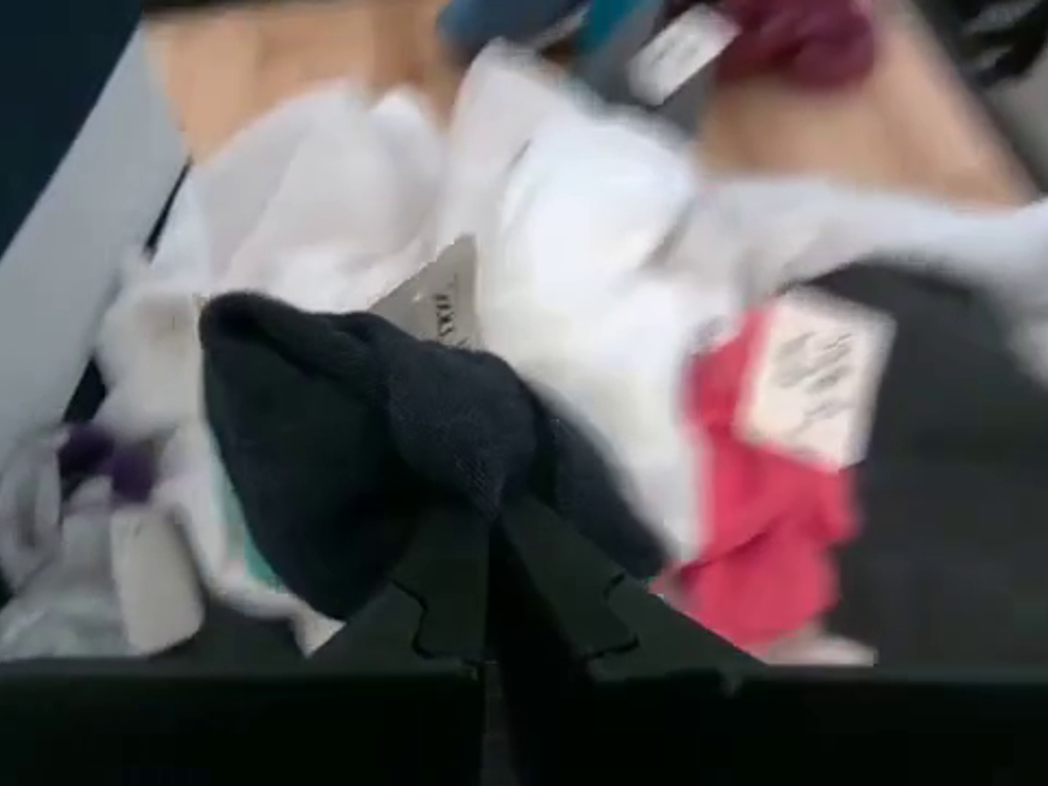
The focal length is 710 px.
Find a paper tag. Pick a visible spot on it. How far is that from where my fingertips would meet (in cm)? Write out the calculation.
Where the fingertips would meet: pixel (490, 523), depth ≈ 11.0 cm
Paper tag: pixel (804, 415), depth ≈ 22.2 cm
Forward = object depth − fingertip depth = 22.2 − 11.0 = 11.2 cm
Right of the fingertips ≈ 11.0 cm
Down from the fingertips ≈ -1.4 cm
Total distance = √(forward² + right² + down²) = √(11.2² + 11.0² + (-1.4)²) = 15.8 cm
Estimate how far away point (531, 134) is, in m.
0.31
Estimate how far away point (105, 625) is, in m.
0.24
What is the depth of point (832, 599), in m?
0.24
